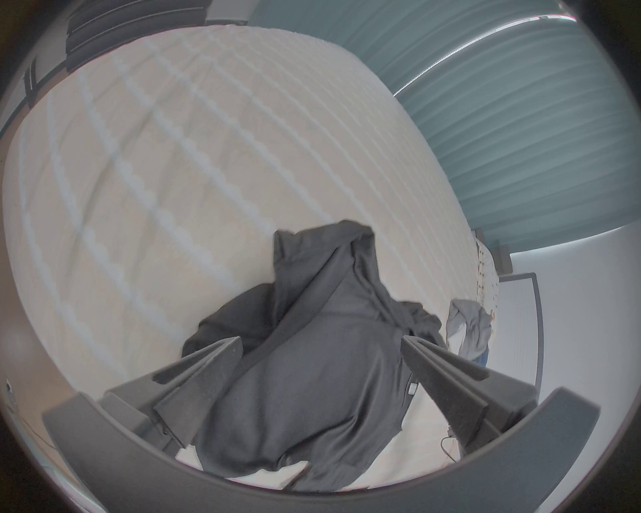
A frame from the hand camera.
- Measure the straight-line distance from pixel [447, 246] to pixel [287, 184]. Give it in centimetres.
= 62.1
- Pixel [183, 323] is less than 9 centimeters from camera, true? Answer yes or no.
= No.
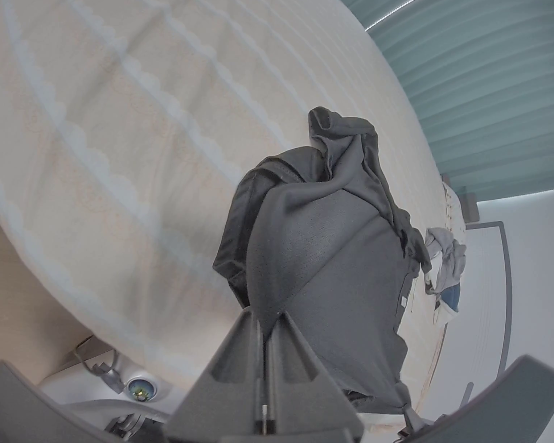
- Measure the straight-line distance from pixel [173, 92] to pixel [162, 276]. Give it in centimetres.
= 15.0
- Pixel [184, 115] is less than 7 centimeters from camera, true? Answer yes or no.
= No.
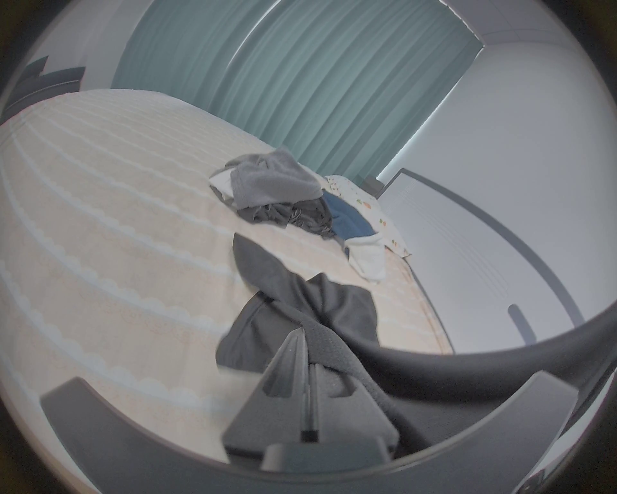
- Measure the straight-line distance from pixel [157, 230] to pixel [201, 342]. Give it in centimetres.
= 16.0
- Pixel [275, 99] is less than 51 centimeters from camera, true? Answer yes or no.
= No.
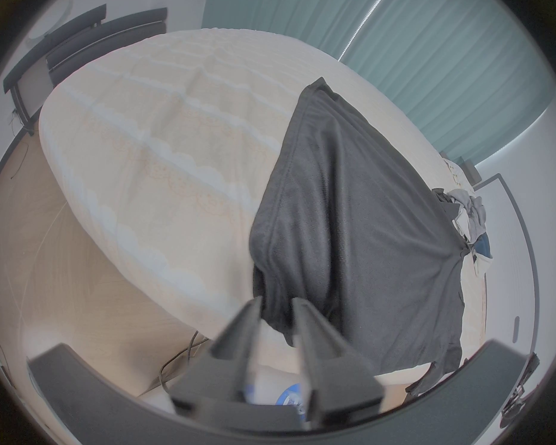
- Measure the straight-line distance from pixel [287, 277] to pixel [311, 287]. Give it in centimetres.
= 2.5
- Pixel [236, 285] is less than 5.9 centimeters from camera, true? Answer yes or no.
= No.
